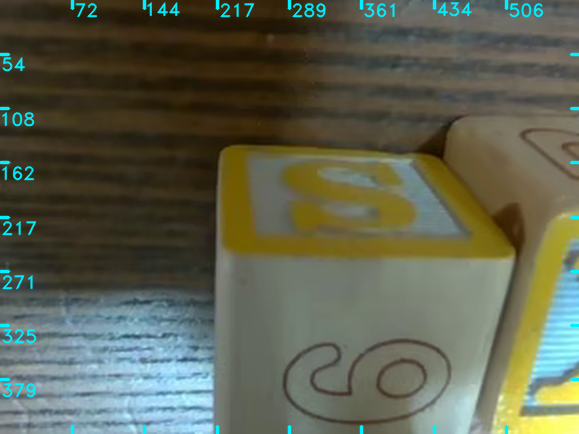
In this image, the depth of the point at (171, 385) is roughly 10.0 cm.
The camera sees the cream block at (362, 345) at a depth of 6.1 cm.
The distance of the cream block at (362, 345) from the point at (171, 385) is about 4.8 cm.
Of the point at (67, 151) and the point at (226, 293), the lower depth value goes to the point at (226, 293).
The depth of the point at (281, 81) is 8.0 cm.
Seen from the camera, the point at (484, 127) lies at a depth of 7.8 cm.
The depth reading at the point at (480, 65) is 8.0 cm.
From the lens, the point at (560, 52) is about 8.0 cm away.
